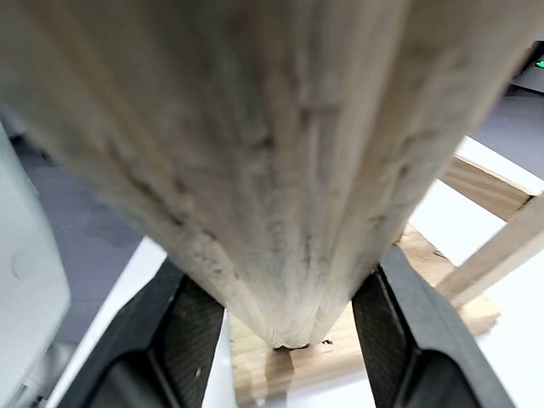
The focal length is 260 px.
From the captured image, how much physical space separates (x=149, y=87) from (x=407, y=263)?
0.218 ft

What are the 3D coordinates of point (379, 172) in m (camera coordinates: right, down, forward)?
(0.017, -0.007, 0.043)

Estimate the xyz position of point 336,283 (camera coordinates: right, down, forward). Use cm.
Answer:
(1.5, 1.7, 6.7)

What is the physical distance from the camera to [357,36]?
0.029m

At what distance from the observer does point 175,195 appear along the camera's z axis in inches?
1.77

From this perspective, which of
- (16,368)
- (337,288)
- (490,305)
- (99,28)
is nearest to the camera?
(99,28)

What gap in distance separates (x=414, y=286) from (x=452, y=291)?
0.175m

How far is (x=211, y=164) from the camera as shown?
0.040m

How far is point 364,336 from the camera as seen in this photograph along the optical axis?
0.239ft

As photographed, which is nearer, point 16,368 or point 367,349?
point 367,349

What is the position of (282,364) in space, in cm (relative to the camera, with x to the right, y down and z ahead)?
(0.2, 9.0, 15.8)

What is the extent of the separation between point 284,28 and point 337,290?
0.200 feet

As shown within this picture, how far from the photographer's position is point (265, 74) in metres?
0.032

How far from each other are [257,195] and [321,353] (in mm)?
143

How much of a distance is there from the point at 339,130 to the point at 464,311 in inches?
9.79

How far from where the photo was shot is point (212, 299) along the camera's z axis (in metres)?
0.074

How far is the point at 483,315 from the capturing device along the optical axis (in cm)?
22.0

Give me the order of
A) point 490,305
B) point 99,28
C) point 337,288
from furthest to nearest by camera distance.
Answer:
point 490,305 → point 337,288 → point 99,28

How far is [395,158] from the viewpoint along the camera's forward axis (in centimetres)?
4.1

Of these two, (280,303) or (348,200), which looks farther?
(280,303)

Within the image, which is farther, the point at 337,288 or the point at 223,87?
the point at 337,288

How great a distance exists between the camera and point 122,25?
2.9cm
